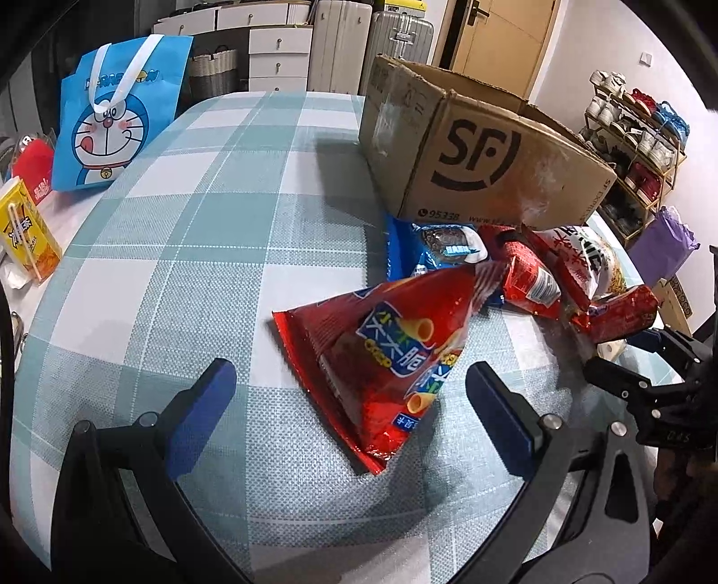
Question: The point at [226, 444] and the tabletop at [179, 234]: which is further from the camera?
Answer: The tabletop at [179, 234]

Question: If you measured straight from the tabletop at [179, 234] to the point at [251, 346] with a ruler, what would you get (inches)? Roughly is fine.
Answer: Approx. 5 in

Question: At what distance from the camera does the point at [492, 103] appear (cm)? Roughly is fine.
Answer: Approx. 30 cm

